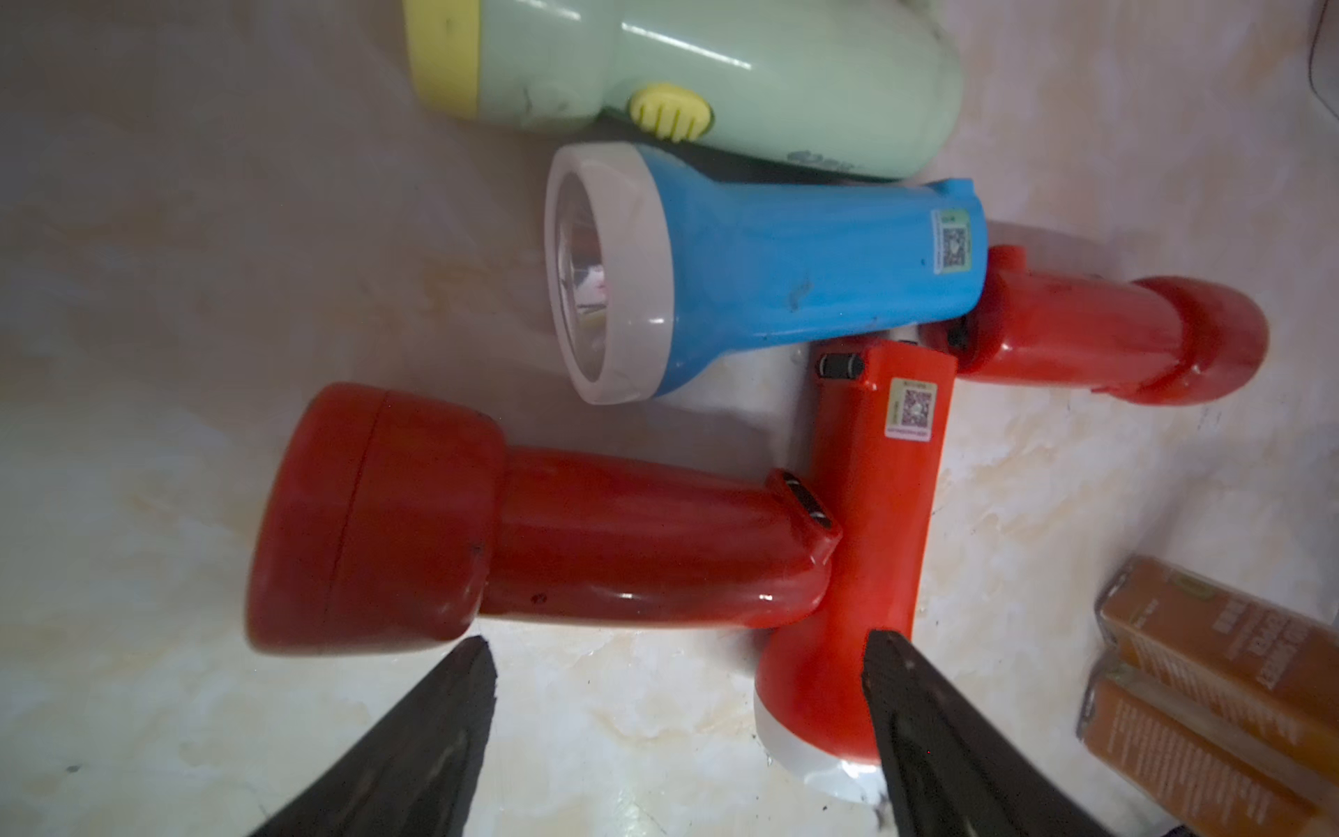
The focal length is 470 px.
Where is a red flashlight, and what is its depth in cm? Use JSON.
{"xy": [420, 527], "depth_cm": 7.7}
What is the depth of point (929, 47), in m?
0.107
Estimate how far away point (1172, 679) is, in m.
0.224
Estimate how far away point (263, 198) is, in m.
0.093
